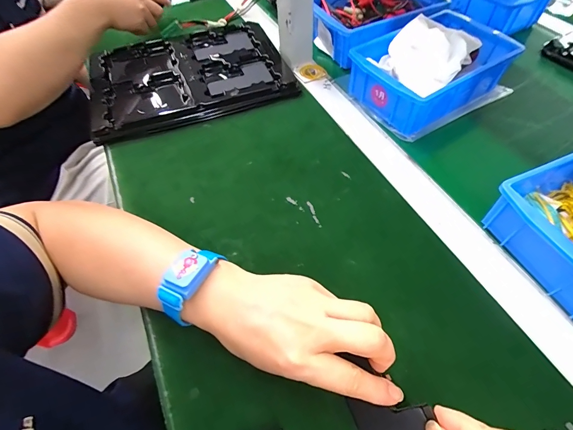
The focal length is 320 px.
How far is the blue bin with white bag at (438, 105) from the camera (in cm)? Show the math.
Opposite edges: (361, 105), (517, 40)
Actual size ≈ 23.3 cm
Size in pixels = √((517 − 361)² + (105 − 40)²) = 169 px
Distance = focal length × actual size ÷ size in pixels = 320 × 23.3 ÷ 169 = 44.1 cm
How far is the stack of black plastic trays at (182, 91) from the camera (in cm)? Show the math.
Opposite edges: (90, 119), (293, 74)
Actual size ≈ 32.7 cm
Size in pixels = √((293 − 90)² + (119 − 74)²) = 208 px
Distance = focal length × actual size ÷ size in pixels = 320 × 32.7 ÷ 208 = 50.3 cm
